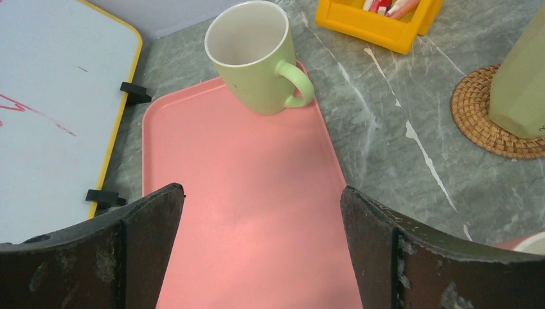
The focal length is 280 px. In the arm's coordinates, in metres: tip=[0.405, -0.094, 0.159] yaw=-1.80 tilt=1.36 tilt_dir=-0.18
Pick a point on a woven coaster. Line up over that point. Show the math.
Woven coaster: at (493, 138)
Going straight down, the gripper lands at: (296, 237)
Error right in the picture ≈ 0.193 m
Error up in the picture ≈ 0.083 m
Picture right, in the arm's axes = (cos(yaw), sin(yaw)) = (cos(-1.80), sin(-1.80)) = (-0.227, -0.974)
Picture up, in the arm's axes = (-sin(yaw), cos(yaw)) = (0.974, -0.227)
Move = error right × picture right + error up × picture up = 0.193 × (-0.227, -0.974) + 0.083 × (0.974, -0.227) = (0.037, -0.207) m
New position = tip + move = (0.405, -0.094) + (0.037, -0.207) = (0.442, -0.301) m
Distance to move = √(0.037² + (-0.207)²) = 0.210 m
Already lined up (within 0.02 m)? 0.210 ≥ 0.02, so no
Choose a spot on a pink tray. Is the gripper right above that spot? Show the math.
Pink tray: at (259, 257)
Going straight down, the gripper lands at: (296, 237)
Error right in the picture ≈ -0.038 m
Error up in the picture ≈ -0.018 m
Picture right, in the arm's axes = (cos(yaw), sin(yaw)) = (cos(-1.80), sin(-1.80)) = (-0.227, -0.974)
Picture up, in the arm's axes = (-sin(yaw), cos(yaw)) = (0.974, -0.227)
Move = error right × picture right + error up × picture up = -0.038 × (-0.227, -0.974) + (-0.018) × (0.974, -0.227) = (-0.009, 0.041) m
New position = tip + move = (0.405, -0.094) + (-0.009, 0.041) = (0.396, -0.053) m
Distance to move = √((-0.009)² + 0.041²) = 0.042 m
Lined up (within 0.02 m)? 0.042 ≥ 0.02, so no
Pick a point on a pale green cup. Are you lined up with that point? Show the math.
Pale green cup: at (249, 41)
Going straight down, the gripper lands at: (296, 237)
Error right in the picture ≈ -0.034 m
Error up in the picture ≈ 0.191 m
Picture right, in the arm's axes = (cos(yaw), sin(yaw)) = (cos(-1.80), sin(-1.80)) = (-0.227, -0.974)
Picture up, in the arm's axes = (-sin(yaw), cos(yaw)) = (0.974, -0.227)
Move = error right × picture right + error up × picture up = -0.034 × (-0.227, -0.974) + 0.191 × (0.974, -0.227) = (0.194, -0.010) m
New position = tip + move = (0.405, -0.094) + (0.194, -0.010) = (0.599, -0.104) m
Distance to move = √(0.194² + (-0.010)²) = 0.194 m
Lined up (within 0.02 m)? 0.194 ≥ 0.02, so no
